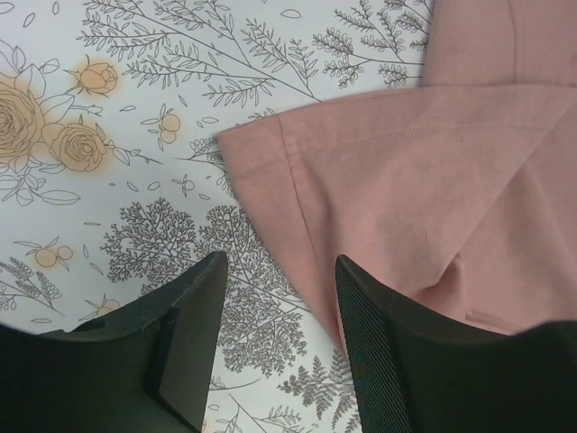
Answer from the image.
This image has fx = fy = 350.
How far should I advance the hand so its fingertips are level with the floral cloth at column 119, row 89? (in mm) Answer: 97 millimeters
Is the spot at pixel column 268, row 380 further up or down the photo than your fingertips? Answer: Down
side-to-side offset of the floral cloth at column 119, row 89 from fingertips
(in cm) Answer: Left 8.9 centimeters
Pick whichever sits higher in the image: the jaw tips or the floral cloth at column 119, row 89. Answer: The floral cloth at column 119, row 89
